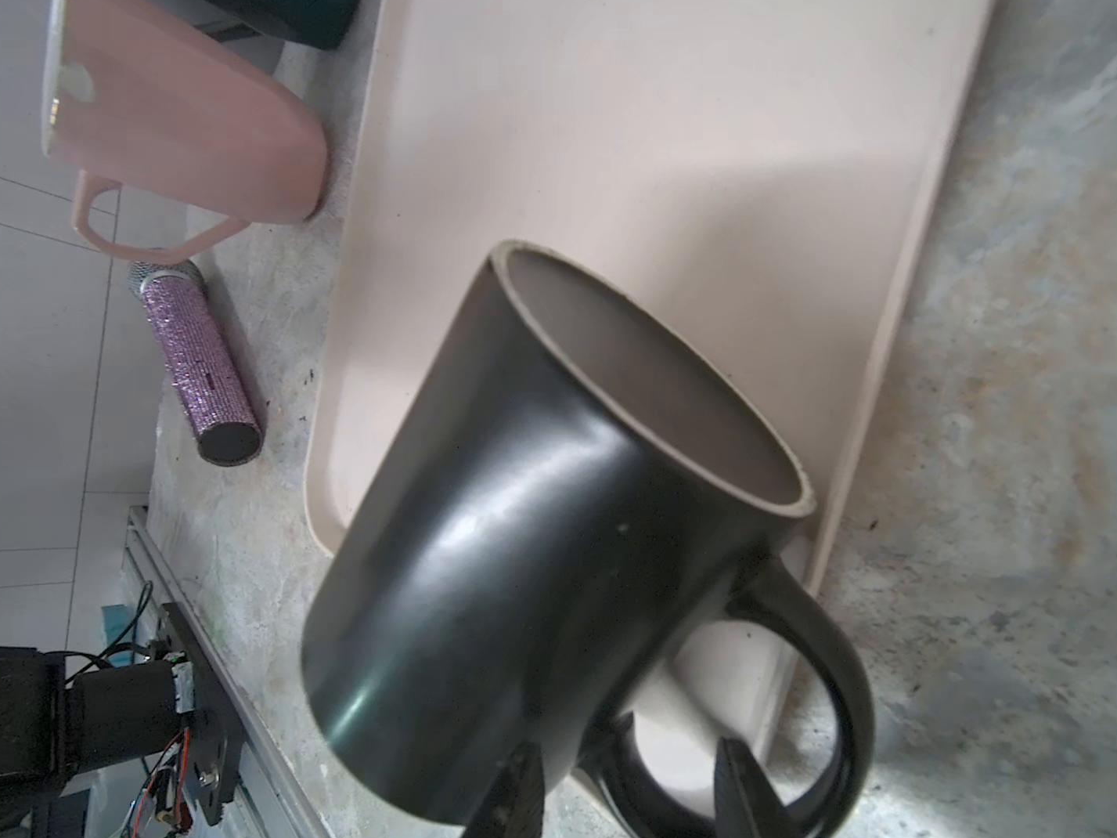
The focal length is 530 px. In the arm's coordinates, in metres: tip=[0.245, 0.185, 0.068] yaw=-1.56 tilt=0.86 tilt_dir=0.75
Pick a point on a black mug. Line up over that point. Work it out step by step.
Black mug: pixel (520, 535)
Where the gripper would land: (748, 700)
Gap right in the image: about -0.003 m
Gap up in the image: about 0.039 m
Image right, in the arm's axes = (cos(yaw), sin(yaw)) = (cos(-1.56), sin(-1.56)) = (0.011, -1.000)
Image up, in the arm's axes = (-sin(yaw), cos(yaw)) = (1.000, 0.011)
Move = gap right * image right + gap up * image up = -0.003 * (0.011, -1.000) + 0.039 * (1.000, 0.011) = (0.039, 0.003) m
New position = tip + move = (0.245, 0.185) + (0.039, 0.003) = (0.284, 0.188) m
Distance to move = sqrt(0.039^2 + 0.003^2) = 0.039 m
Already lined up (within 0.02 m)? 0.039 >= 0.02, so no
